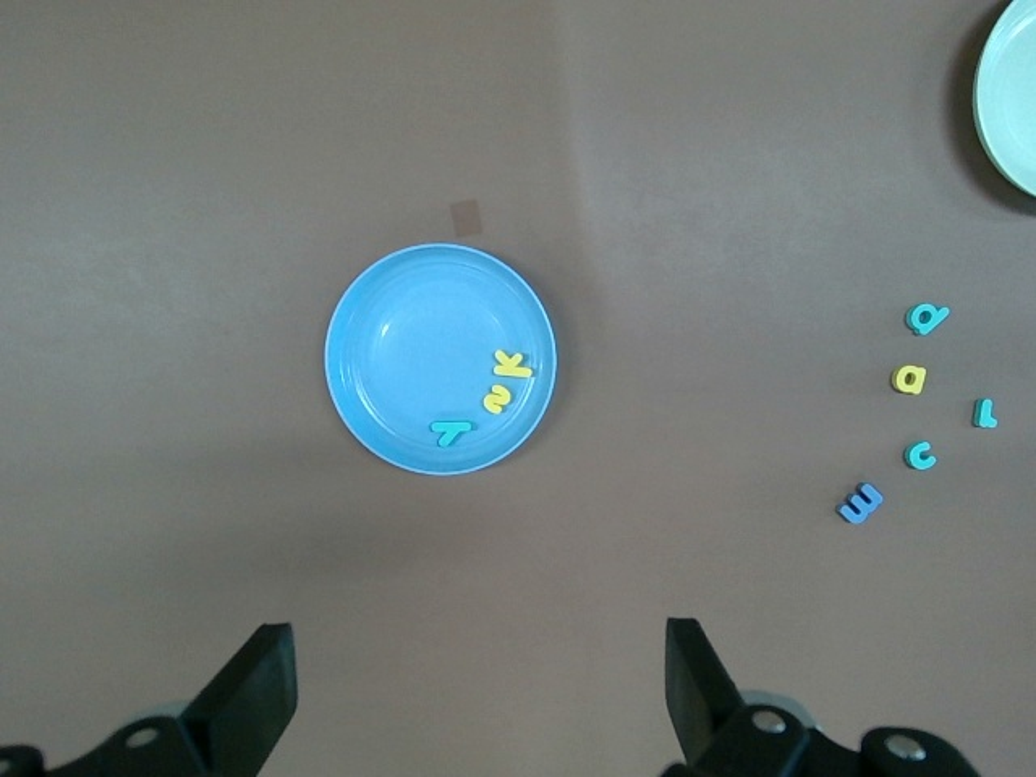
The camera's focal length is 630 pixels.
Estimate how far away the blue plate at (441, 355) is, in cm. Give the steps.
Physical size: about 19.8 cm
Opposite edges: (441, 245), (441, 475)
Size in the image = 475 - 245 = 230 px
Depth = focal length * physical size / size in the image = 630 * 19.8 / 230 = 54.2 cm
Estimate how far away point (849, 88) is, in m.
0.530
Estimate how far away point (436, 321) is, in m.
0.550
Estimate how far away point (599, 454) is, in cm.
57.1
